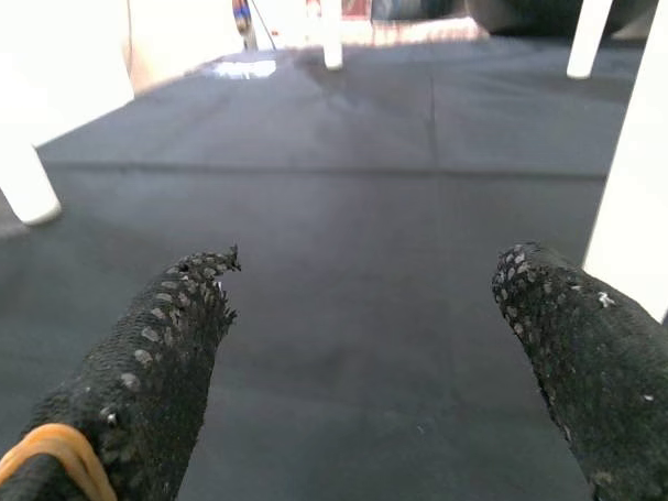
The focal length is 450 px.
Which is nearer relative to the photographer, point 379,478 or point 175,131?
point 379,478

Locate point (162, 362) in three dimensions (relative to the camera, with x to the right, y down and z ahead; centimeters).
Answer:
(-2.6, 1.7, 6.6)

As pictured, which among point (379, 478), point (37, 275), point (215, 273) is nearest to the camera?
point (215, 273)

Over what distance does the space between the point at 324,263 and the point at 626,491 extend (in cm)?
21.4

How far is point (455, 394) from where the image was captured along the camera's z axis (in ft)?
0.637

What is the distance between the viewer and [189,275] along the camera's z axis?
0.277 ft

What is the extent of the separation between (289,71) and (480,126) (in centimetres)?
35.7

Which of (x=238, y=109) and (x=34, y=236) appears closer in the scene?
(x=34, y=236)

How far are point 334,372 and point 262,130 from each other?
33.1cm

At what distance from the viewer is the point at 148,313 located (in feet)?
0.232

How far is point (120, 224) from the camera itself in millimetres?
300

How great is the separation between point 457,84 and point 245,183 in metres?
0.387

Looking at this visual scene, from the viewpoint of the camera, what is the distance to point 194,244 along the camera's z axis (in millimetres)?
282

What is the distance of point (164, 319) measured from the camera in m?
0.071

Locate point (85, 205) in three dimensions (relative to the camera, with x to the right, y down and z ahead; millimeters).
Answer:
(-180, -33, 320)

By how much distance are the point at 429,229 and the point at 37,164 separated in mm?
282

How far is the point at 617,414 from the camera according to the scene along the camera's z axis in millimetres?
65

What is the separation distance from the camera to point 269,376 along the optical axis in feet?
0.650

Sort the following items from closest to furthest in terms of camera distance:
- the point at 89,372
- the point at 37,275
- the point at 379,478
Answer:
the point at 89,372 < the point at 379,478 < the point at 37,275

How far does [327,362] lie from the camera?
8.12 inches

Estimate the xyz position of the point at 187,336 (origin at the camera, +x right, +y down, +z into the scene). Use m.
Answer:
(-0.025, 0.015, 0.076)

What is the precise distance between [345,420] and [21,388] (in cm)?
13.9
